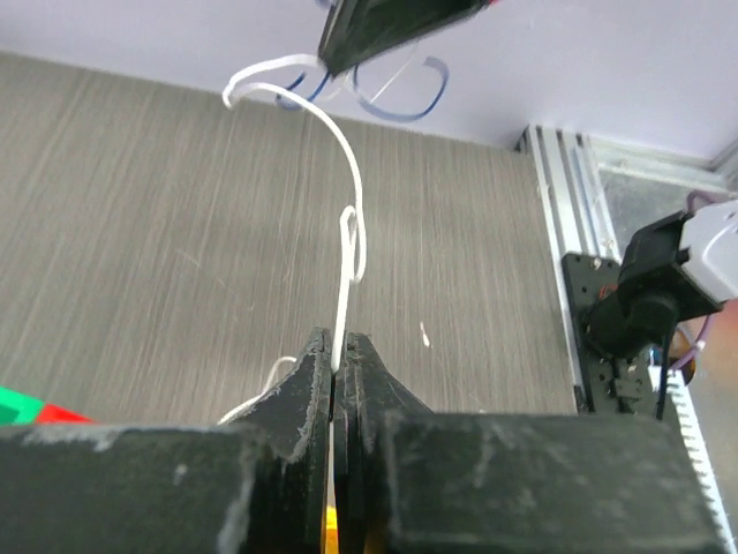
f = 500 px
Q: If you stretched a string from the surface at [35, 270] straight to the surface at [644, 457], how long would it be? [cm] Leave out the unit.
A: 51.3
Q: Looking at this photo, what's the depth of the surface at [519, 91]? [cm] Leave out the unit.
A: 64.6
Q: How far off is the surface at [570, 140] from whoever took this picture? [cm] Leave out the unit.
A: 69.4
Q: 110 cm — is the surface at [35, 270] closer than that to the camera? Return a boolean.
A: true
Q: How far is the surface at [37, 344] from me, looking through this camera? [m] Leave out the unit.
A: 0.403
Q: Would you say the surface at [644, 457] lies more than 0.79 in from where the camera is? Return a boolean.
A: true
